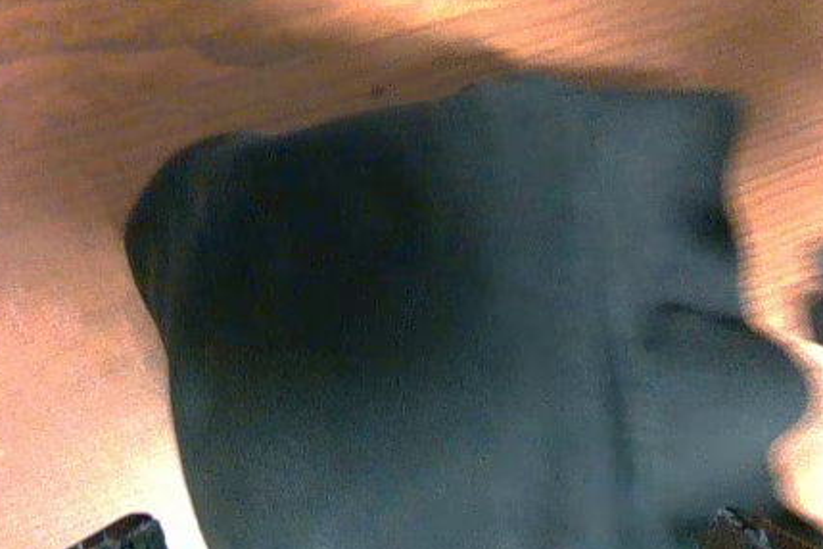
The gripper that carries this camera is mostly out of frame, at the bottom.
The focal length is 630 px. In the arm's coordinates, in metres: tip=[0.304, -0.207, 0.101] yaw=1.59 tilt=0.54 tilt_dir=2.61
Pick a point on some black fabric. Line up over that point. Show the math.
Black fabric: at (484, 396)
Going straight down, the gripper lands at: (338, 434)
Offset right in the image ≈ 0.048 m
Offset up in the image ≈ 0.009 m
Image right, in the arm's axes = (cos(yaw), sin(yaw)) = (cos(1.59), sin(1.59)) = (-0.019, 1.000)
Image up, in the arm's axes = (-sin(yaw), cos(yaw)) = (-1.000, -0.019)
Move = offset right * image right + offset up * image up = 0.048 * (-0.019, 1.000) + 0.009 * (-1.000, -0.019) = (-0.010, 0.048) m
Target = tip + move = (0.304, -0.207) + (-0.010, 0.048) = (0.294, -0.159) m
Length of the move = sqrt((-0.010)^2 + 0.048^2) = 0.049 m
Lined up already (within 0.02 m)? 0.049 >= 0.02, so no
